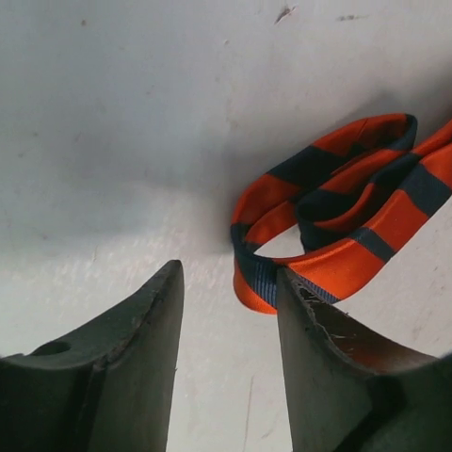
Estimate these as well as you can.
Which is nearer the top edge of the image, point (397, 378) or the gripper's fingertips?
the gripper's fingertips

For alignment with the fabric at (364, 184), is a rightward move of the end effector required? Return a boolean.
true

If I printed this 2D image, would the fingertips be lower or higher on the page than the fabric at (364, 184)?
lower

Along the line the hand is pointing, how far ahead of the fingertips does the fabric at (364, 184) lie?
approx. 1.8 in

